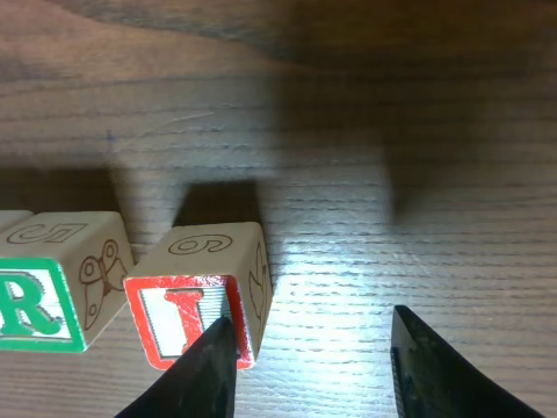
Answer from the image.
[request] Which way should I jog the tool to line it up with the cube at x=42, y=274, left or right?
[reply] Left
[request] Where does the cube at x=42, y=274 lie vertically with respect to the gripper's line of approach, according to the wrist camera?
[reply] Up: 0.6 inches
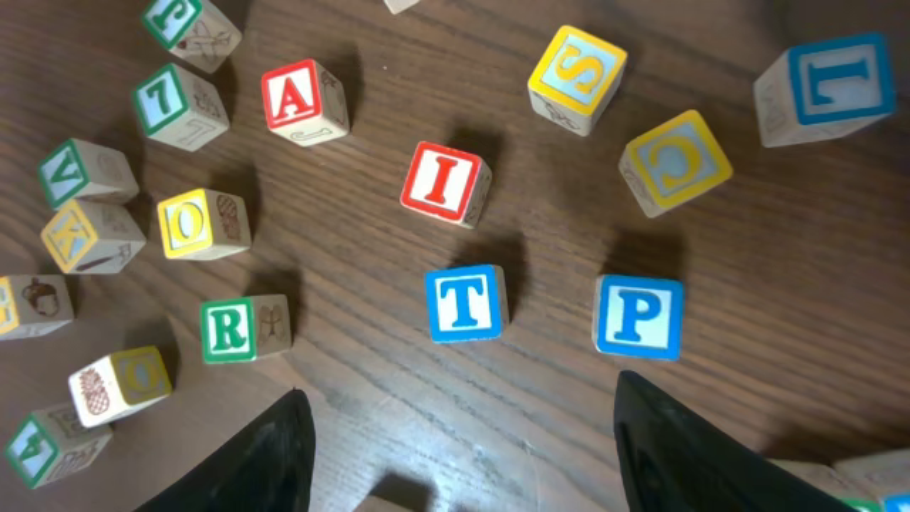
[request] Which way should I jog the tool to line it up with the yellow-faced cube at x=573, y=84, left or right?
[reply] Right
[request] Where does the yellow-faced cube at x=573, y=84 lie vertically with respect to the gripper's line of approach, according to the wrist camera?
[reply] Up: 2.2 inches
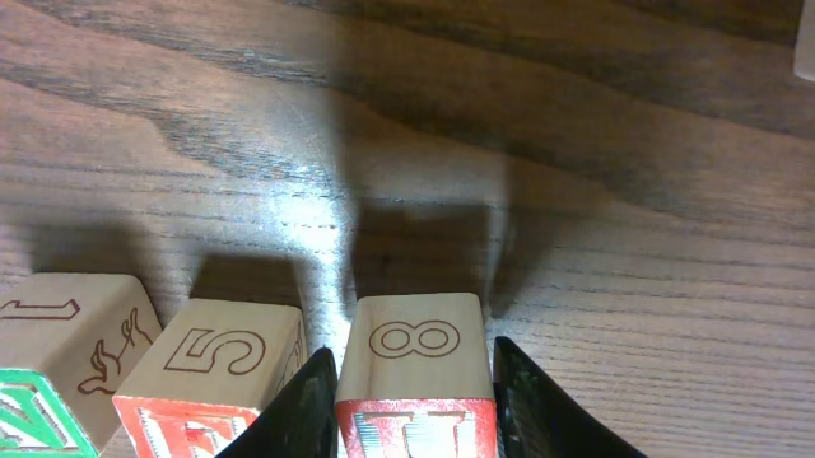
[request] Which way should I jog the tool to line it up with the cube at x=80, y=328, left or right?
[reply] Left
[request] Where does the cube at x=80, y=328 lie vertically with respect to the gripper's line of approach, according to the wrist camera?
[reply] Up: 0.6 inches
